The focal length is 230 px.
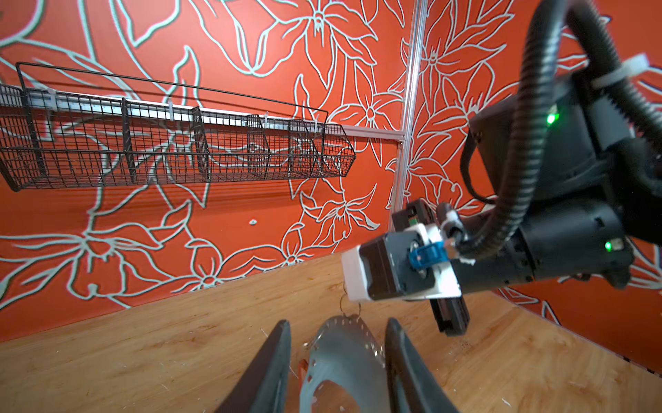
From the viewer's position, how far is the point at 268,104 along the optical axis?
0.592m

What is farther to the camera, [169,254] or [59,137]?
[169,254]

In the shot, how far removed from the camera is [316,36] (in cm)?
62.2

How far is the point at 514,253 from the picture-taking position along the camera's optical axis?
0.541 feet

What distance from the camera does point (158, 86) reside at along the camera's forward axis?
46.2 centimetres

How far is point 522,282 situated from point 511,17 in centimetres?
76.9

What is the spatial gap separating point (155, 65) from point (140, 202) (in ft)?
0.864

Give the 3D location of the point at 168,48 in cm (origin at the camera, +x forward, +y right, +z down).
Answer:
(45.7, -32.9, -28.0)

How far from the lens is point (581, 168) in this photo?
13.7 cm

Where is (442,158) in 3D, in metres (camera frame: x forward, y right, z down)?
(0.823, 0.380, -0.138)

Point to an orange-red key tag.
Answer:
[303,365]

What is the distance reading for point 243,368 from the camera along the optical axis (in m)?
0.388

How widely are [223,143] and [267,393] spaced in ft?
1.876

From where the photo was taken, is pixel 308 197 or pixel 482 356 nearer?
pixel 482 356

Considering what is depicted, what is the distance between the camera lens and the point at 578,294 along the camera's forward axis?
0.570 m

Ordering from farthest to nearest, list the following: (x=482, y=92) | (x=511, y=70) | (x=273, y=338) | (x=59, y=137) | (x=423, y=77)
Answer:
(x=423, y=77), (x=482, y=92), (x=511, y=70), (x=59, y=137), (x=273, y=338)

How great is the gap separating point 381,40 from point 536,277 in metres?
0.792

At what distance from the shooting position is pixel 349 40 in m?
0.683
